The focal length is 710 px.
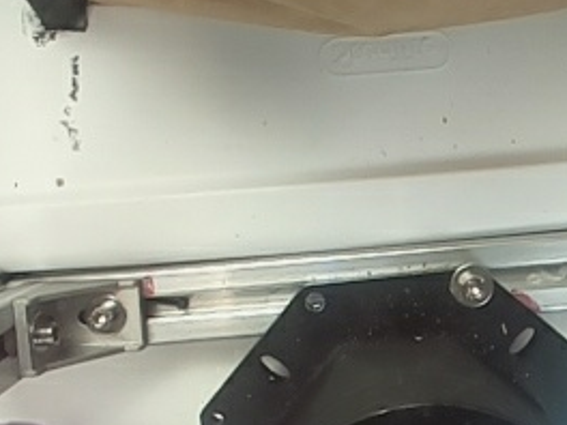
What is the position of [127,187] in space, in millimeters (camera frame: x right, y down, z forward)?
(-57, -9, 262)

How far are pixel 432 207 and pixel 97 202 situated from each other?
122 millimetres

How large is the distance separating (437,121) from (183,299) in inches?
4.52

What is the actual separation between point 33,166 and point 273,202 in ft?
0.297

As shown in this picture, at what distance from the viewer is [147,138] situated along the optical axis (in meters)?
0.261

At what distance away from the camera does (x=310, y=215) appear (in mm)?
256

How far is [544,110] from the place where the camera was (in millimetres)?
247

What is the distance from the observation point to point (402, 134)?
25.2cm

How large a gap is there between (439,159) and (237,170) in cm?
7.3

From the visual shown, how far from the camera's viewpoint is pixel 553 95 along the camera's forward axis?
0.247 meters

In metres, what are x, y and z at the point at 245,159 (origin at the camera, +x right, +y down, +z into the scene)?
(-0.014, -0.019, 0.258)

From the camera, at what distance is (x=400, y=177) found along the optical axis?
254 mm

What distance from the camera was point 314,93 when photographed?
254mm

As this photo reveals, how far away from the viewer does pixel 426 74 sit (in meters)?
0.251

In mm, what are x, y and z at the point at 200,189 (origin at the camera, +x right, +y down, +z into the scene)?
(-30, -8, 260)

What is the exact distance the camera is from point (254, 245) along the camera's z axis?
0.259m
